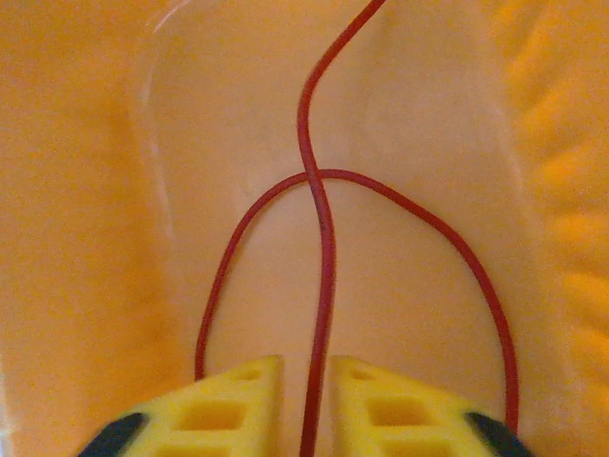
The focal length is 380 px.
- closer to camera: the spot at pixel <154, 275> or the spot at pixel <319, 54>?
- The spot at pixel <319, 54>
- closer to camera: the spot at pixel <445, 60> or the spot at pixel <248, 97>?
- The spot at pixel <445, 60>
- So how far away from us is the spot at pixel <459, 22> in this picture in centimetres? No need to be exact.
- 11 cm
